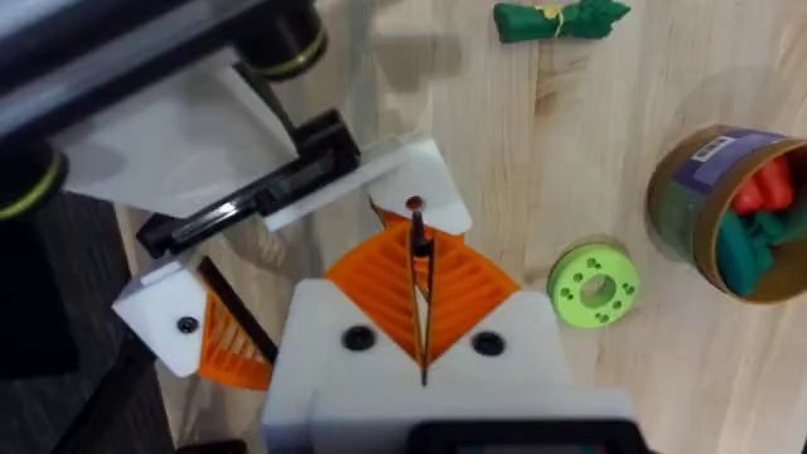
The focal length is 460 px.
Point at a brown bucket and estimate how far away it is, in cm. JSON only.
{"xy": [687, 201], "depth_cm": 38.7}
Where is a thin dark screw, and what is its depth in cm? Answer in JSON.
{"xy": [419, 233], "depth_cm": 18.6}
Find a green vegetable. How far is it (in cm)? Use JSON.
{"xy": [554, 19], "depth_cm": 36.0}
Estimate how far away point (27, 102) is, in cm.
7.9
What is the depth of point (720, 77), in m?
0.420
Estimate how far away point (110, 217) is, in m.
1.227
